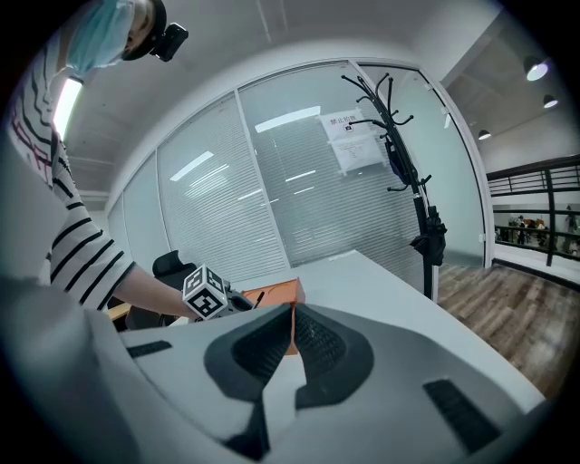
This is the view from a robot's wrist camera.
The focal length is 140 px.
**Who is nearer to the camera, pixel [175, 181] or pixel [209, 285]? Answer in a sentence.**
Pixel [209, 285] is nearer.

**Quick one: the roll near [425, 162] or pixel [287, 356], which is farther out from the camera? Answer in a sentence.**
The camera can't see the roll from here.

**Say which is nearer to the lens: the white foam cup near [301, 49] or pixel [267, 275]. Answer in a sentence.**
This photo doesn't show any white foam cup.

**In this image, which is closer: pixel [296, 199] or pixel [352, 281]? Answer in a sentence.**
Pixel [352, 281] is nearer the lens.

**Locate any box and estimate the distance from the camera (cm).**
[278, 293], 43.8 centimetres

